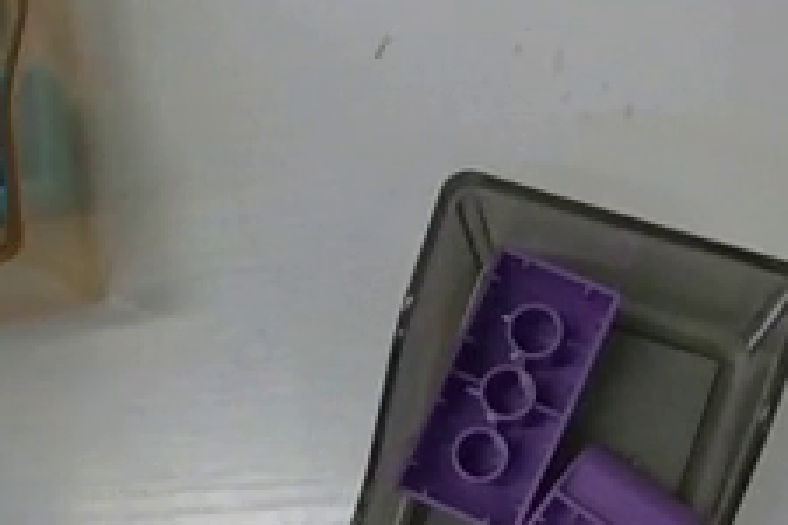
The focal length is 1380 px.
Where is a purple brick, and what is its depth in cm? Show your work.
Position in the image: (534, 330)
Edges: (460, 515), (559, 272)
Size in pixels = sqrt((559 - 460)^2 + (515 - 272)^2) = 262 px
True size: about 6.2 cm
Depth = focal length * true size / size in pixels = 1380 * 6.2 / 262 = 32.7 cm
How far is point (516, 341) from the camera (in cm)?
32.7
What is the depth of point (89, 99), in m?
0.369
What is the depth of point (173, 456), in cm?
35.7
